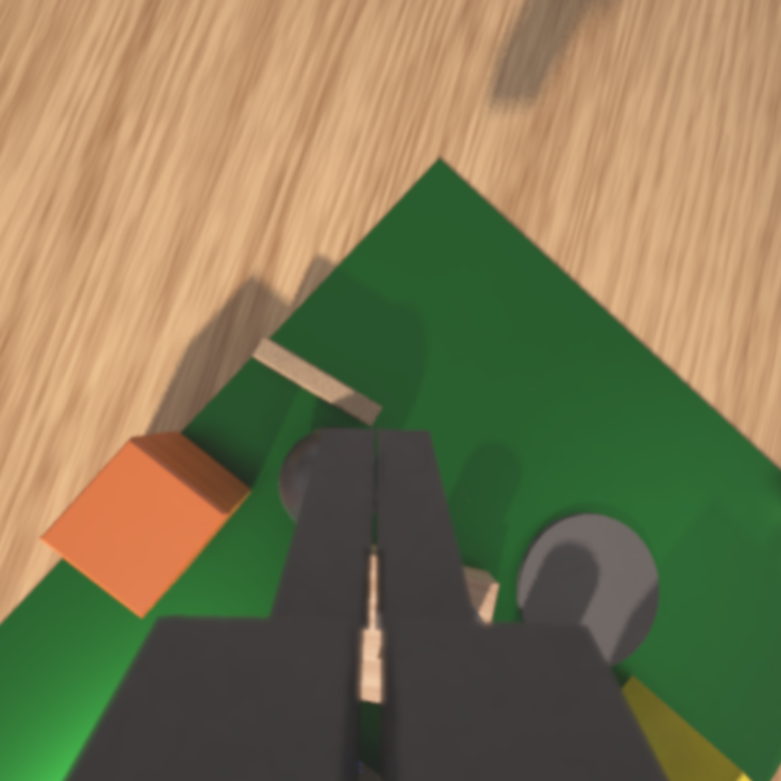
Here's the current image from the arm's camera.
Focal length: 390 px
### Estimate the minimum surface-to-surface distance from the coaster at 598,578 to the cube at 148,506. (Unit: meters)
0.159

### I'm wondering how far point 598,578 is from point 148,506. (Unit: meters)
0.240

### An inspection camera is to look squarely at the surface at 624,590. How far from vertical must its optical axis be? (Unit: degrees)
0

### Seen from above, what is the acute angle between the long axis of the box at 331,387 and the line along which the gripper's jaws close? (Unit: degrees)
29

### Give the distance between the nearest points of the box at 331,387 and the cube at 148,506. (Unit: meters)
0.057

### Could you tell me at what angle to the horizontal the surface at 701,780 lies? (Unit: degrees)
90

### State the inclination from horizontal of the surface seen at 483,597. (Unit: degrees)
0

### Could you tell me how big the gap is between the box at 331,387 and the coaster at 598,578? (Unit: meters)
0.119

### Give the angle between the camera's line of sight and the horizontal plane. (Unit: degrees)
81

